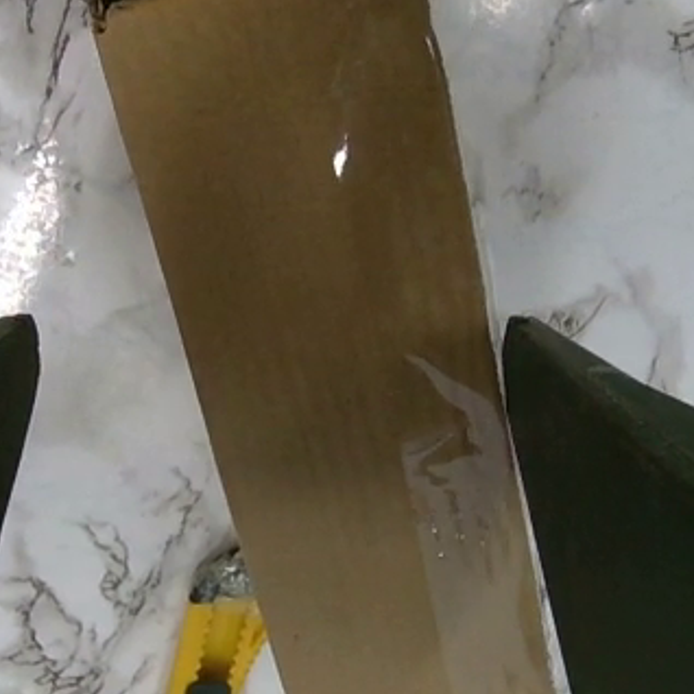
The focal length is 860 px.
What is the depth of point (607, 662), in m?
0.100
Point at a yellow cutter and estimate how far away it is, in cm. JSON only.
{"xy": [221, 631], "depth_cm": 25.9}
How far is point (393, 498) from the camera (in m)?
0.151
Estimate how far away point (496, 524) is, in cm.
15.4
